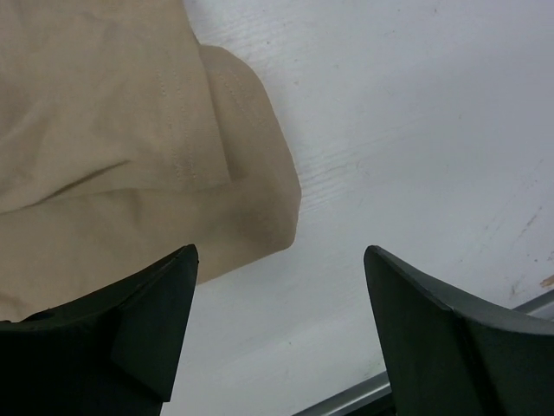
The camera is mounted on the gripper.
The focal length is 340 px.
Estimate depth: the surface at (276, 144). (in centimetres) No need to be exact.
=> 19
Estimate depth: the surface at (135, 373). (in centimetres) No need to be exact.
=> 9
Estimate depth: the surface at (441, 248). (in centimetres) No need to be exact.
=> 26
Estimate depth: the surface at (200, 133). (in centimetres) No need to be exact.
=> 16
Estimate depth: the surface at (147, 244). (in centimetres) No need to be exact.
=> 21
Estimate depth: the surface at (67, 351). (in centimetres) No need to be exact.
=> 6
